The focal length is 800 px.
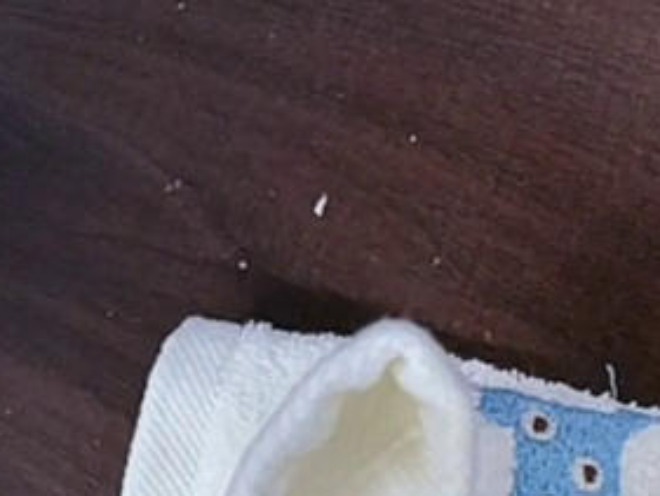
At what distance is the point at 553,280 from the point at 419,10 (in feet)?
0.22

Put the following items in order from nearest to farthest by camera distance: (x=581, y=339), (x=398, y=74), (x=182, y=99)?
(x=581, y=339), (x=398, y=74), (x=182, y=99)

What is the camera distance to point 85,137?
201mm

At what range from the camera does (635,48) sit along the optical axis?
0.15m

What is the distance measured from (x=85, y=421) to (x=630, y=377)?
0.12 m

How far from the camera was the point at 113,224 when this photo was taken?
19.0 centimetres

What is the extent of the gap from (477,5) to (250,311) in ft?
0.27

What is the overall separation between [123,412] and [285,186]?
6.4cm

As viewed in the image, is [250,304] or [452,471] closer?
[452,471]

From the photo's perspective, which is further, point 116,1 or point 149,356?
point 116,1

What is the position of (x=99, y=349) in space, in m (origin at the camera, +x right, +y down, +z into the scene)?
(-0.055, 0.024, 0.184)

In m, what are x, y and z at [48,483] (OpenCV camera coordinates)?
(-0.069, 0.058, 0.181)

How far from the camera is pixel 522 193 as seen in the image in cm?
15.1

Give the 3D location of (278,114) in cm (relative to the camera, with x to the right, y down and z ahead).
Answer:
(-1.1, -3.0, 17.7)

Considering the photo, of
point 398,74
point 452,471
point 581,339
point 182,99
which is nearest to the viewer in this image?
point 452,471

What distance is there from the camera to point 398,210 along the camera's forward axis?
160 millimetres

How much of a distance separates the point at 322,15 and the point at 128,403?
0.10 m

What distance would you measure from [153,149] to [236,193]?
2.8 centimetres

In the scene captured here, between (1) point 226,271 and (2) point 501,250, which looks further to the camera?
(1) point 226,271

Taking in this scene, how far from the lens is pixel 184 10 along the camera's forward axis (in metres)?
0.20

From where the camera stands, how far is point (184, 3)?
0.649 feet

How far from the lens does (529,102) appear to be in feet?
0.51

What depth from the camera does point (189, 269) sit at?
7.00 inches
